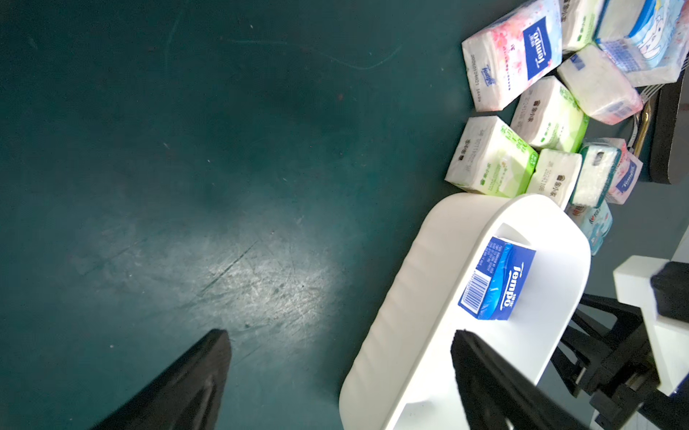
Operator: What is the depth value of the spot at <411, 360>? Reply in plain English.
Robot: Looks like 16.8 centimeters.
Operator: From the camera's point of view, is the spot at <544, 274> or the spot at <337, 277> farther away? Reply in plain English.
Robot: Farther: the spot at <544, 274>
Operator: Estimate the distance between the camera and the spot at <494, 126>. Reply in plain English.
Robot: Depth: 18.0 centimeters.
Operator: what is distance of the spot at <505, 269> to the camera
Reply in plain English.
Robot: Somewhere near 23.0 centimeters.
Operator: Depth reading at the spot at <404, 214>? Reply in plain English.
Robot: 19.7 centimeters.
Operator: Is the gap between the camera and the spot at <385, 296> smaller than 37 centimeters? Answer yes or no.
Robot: yes
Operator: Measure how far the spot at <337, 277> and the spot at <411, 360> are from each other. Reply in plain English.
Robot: Straight line: 7.2 centimeters.
